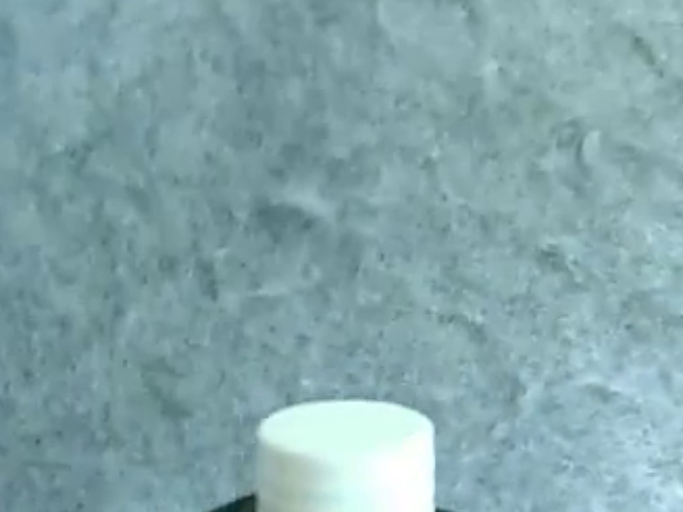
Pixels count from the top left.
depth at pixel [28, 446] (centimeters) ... 17.1
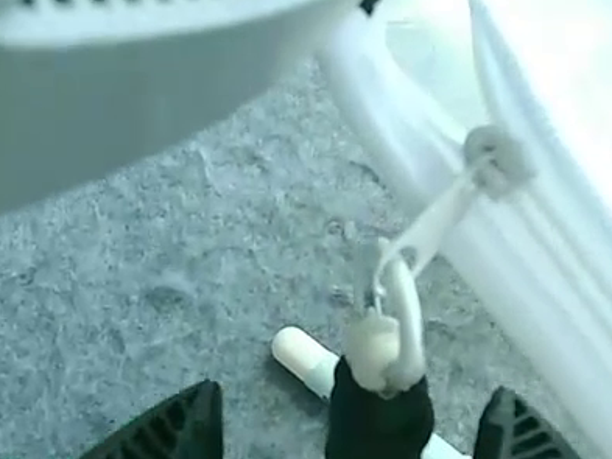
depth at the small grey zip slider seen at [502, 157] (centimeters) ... 10.5
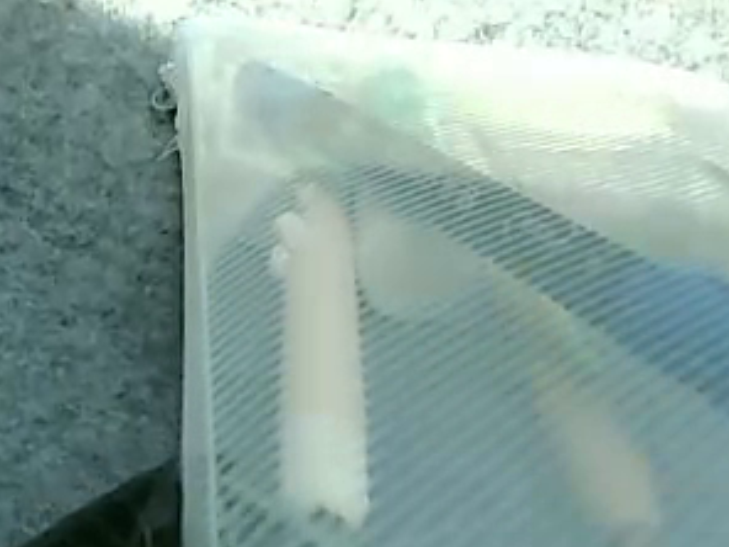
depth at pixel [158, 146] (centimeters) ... 24.1
